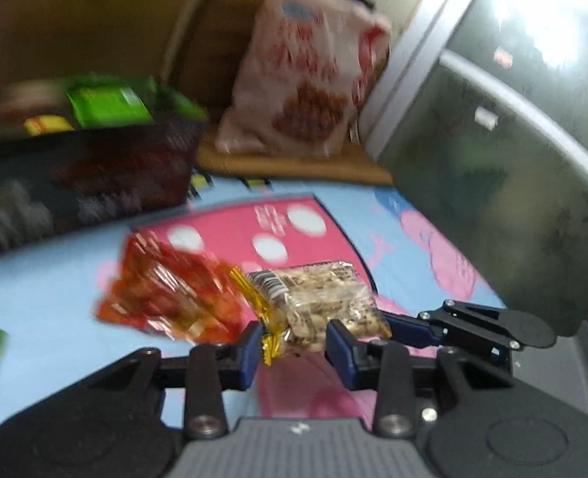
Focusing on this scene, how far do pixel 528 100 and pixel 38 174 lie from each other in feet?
1.989

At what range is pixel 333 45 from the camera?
334mm

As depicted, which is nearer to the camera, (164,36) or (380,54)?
(164,36)

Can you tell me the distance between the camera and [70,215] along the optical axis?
0.183 meters

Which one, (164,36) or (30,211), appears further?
(164,36)

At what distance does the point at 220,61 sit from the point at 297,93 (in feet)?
0.362

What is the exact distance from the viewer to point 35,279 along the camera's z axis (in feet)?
0.497

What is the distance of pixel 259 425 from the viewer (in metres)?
0.059

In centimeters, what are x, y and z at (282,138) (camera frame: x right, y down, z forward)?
(-1.5, -12.6, 38.7)

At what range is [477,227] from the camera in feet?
1.610

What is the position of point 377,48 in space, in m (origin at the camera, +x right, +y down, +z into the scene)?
(0.124, -0.288, 0.409)

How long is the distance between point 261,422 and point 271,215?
0.813ft

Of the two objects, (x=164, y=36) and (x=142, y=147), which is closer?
(x=142, y=147)

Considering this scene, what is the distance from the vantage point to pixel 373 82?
55.3 cm

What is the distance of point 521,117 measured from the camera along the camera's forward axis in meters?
0.393

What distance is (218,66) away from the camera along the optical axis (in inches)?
14.08

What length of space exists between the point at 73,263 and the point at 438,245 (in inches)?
16.33
